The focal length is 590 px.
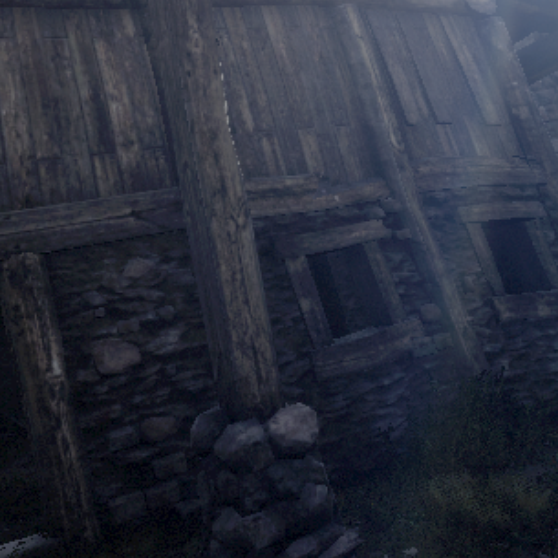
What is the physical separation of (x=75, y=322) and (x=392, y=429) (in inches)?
126

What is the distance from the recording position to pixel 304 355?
5.77 m

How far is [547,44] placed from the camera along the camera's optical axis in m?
9.10

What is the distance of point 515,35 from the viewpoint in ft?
31.5

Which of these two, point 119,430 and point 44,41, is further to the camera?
point 44,41

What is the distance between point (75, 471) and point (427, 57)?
617cm

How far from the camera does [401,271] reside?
6.46m

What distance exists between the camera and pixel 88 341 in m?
4.98

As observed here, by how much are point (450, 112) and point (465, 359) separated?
3084mm

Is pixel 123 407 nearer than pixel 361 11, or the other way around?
pixel 123 407

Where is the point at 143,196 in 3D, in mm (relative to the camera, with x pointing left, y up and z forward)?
(1256, 782, 5359)

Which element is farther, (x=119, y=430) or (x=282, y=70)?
(x=282, y=70)

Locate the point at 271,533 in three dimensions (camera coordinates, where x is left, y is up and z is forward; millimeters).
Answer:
(39, -1274, 3111)

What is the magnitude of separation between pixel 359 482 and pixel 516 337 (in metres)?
2.75

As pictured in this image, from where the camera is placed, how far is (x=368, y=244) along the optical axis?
632 cm

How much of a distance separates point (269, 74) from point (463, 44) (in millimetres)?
2957

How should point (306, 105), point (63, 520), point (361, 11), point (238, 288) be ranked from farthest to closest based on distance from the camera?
point (361, 11)
point (306, 105)
point (63, 520)
point (238, 288)

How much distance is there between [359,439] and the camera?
584 centimetres

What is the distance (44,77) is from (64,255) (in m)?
1.73

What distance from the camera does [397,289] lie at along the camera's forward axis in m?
6.37

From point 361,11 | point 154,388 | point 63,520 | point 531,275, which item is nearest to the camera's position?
point 63,520

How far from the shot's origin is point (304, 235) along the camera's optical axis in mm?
5990

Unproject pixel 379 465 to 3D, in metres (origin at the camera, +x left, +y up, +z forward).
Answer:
(-0.97, -1.77, 5.87)
